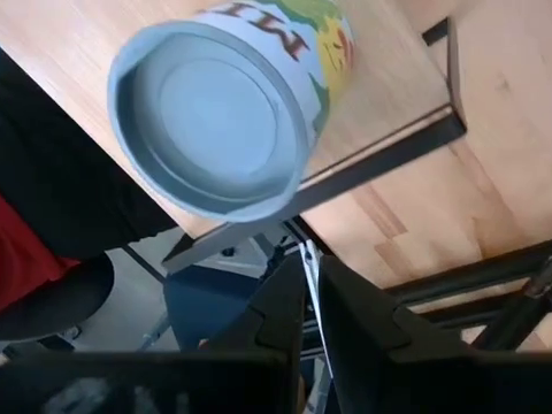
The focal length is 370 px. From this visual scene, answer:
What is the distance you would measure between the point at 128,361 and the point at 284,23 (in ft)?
0.368

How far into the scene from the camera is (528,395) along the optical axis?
0.035 m

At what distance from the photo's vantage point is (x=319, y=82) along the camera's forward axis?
12.3 centimetres

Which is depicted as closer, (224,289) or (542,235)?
(542,235)

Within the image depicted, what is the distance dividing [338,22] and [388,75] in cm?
3.4

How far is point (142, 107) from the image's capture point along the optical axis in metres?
0.128

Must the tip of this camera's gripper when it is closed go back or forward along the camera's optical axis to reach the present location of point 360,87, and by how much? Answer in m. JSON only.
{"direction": "forward", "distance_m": 0.066}

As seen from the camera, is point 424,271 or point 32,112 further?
point 32,112

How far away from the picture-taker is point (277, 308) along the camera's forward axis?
69 mm

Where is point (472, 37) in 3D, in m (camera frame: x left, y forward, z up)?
(-0.143, 0.269, 0.123)

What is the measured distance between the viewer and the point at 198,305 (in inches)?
38.96

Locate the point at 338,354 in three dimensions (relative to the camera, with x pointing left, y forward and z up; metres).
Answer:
(-0.015, 0.088, -0.035)

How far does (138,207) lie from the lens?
0.602 m

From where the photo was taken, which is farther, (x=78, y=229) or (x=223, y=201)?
(x=78, y=229)

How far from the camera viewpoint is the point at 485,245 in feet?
1.204

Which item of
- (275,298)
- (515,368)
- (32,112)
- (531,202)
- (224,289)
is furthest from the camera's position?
(224,289)

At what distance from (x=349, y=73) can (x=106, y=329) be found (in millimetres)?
2288

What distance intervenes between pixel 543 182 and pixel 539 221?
42 mm

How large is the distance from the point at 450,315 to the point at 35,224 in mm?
611

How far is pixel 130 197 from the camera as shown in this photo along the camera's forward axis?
59.6cm

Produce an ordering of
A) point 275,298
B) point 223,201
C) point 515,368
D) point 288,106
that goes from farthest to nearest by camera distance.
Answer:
point 223,201 > point 288,106 > point 275,298 > point 515,368

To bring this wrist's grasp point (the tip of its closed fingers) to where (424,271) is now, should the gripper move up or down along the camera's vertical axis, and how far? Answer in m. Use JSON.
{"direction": "down", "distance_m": 0.053}

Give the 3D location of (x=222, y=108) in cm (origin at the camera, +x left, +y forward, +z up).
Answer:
(1.7, 12.0, 3.1)

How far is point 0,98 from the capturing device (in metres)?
0.564

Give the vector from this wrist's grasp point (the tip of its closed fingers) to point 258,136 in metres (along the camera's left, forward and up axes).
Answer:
(0.017, 0.012, 0.042)

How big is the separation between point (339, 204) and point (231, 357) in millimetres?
367

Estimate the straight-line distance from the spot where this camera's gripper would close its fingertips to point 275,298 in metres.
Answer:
0.038
